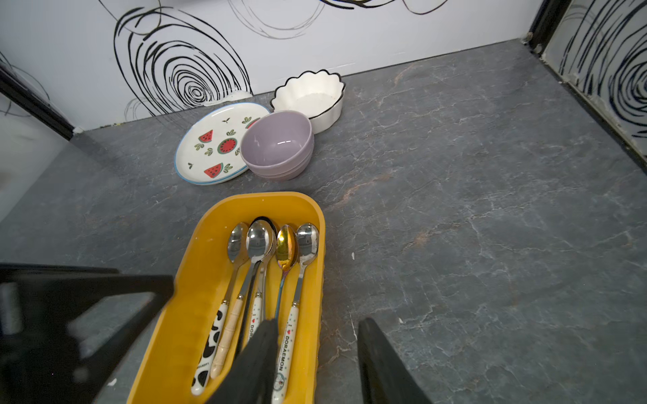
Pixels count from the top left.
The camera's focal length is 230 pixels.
Along the camera's viewing axis, pixel (118, 79) is 57 centimetres out.
Comparing how far pixel (259, 384) and pixel (173, 47) are from the camera, the farther is pixel (173, 47).
In this image, the depth of pixel (280, 247) is roughly 29 centimetres.
